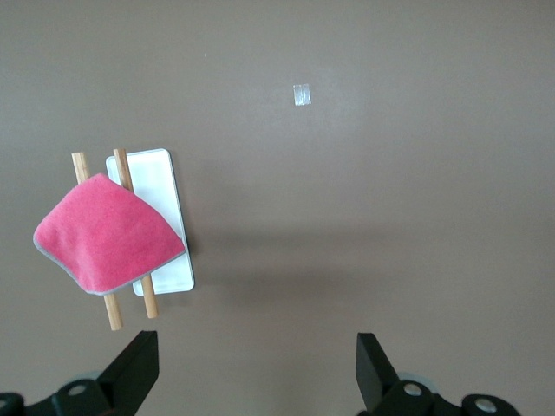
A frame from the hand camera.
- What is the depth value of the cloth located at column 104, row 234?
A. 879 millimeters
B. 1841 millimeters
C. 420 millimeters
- C.
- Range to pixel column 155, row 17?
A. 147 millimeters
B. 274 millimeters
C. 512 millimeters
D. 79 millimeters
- C.
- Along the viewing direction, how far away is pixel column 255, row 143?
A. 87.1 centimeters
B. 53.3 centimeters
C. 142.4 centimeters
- B.
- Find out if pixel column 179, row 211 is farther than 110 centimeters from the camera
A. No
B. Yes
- A.
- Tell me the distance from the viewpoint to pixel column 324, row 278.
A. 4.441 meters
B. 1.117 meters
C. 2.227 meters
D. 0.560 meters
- D.
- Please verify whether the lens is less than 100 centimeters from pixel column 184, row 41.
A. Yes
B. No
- A.
